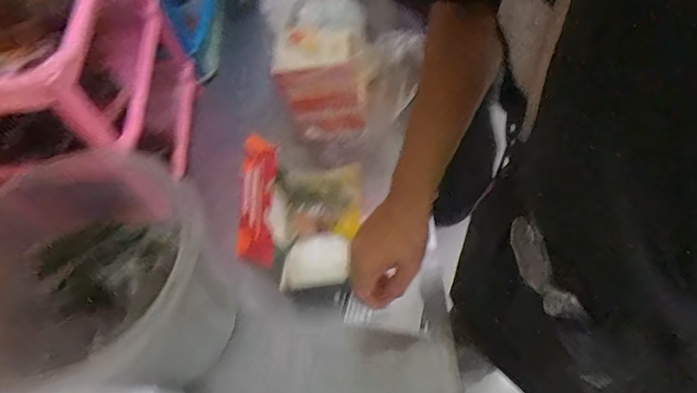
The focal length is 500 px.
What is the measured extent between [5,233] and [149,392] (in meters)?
0.254

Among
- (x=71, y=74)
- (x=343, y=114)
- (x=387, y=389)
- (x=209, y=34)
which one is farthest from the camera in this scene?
(x=209, y=34)

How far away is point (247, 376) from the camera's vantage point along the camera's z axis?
2.133 feet

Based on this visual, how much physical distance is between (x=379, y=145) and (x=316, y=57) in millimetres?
158

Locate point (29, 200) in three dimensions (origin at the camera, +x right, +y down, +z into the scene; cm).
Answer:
(-35.9, 0.2, 61.2)

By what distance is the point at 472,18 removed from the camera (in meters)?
0.456

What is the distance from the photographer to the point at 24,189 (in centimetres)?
59.7

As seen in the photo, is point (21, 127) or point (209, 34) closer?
point (21, 127)

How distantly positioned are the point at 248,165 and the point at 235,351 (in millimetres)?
242

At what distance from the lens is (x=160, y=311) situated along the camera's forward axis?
0.493 meters

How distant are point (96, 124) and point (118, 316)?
24.8 cm

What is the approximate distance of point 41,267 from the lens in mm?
630

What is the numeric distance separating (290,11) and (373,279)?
17.42 inches

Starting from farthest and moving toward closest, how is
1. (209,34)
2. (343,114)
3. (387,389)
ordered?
(209,34), (343,114), (387,389)

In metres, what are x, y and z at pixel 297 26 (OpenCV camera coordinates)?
(-0.074, -0.253, 0.740)

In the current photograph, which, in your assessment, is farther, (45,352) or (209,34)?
(209,34)

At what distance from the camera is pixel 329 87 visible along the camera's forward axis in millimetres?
717

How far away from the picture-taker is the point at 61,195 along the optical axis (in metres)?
0.639

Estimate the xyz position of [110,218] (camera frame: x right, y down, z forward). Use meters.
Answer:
(-0.317, 0.028, 0.715)

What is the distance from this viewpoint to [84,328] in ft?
2.199

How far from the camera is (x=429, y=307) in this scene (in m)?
0.662

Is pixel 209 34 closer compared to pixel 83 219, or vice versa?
pixel 83 219

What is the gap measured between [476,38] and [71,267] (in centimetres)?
54.9
